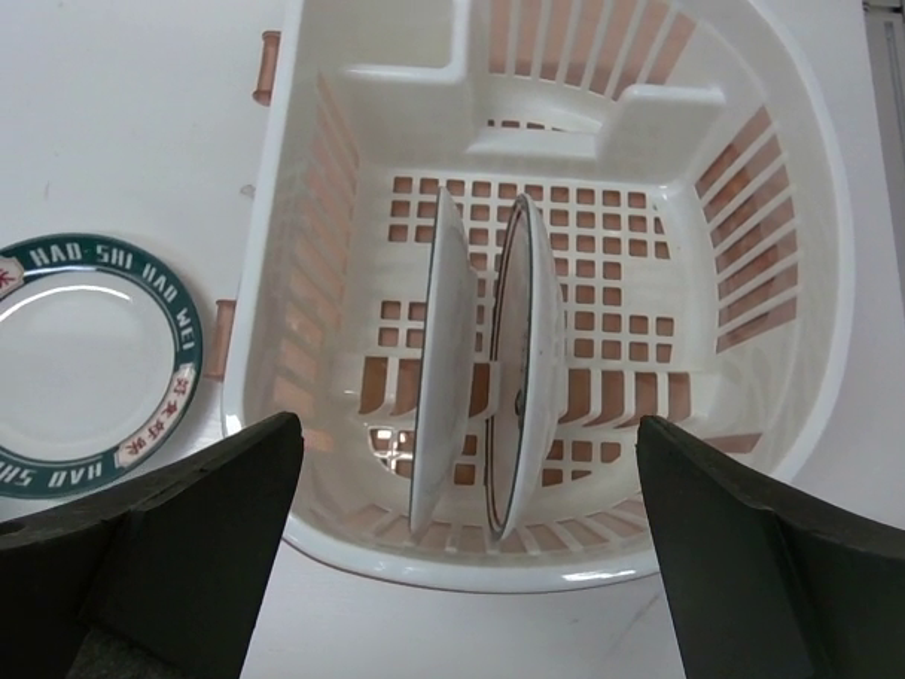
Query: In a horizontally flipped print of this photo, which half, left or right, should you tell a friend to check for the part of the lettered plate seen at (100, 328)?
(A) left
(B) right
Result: B
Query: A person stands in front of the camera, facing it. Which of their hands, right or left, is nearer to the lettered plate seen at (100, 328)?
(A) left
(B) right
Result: B
